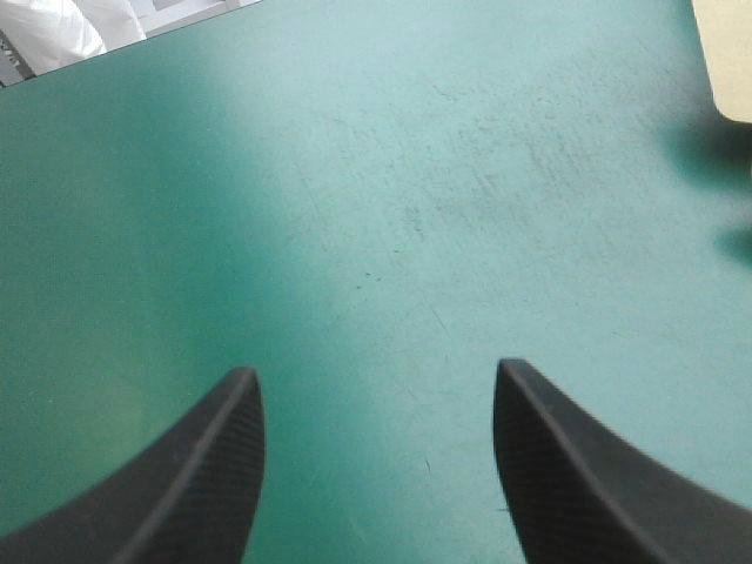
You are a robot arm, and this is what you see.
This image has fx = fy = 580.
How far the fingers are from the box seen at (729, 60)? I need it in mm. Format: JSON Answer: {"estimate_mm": 444}
